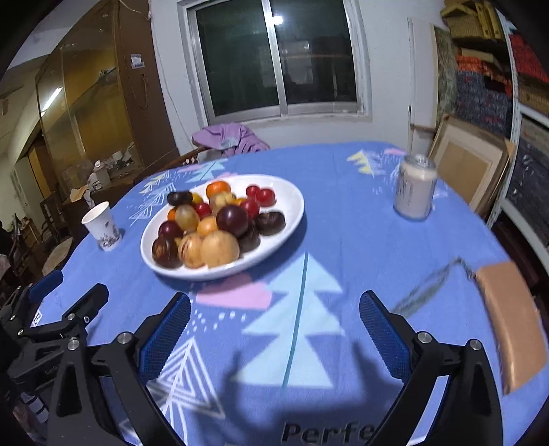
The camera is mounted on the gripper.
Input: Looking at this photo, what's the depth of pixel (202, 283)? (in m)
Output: 0.250
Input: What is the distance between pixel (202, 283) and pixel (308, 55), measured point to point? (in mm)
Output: 1507
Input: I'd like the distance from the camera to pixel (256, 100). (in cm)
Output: 129.0
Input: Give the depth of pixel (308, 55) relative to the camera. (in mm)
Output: 1021
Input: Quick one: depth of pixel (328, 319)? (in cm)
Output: 19.1
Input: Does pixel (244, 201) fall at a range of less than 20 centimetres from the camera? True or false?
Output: False.
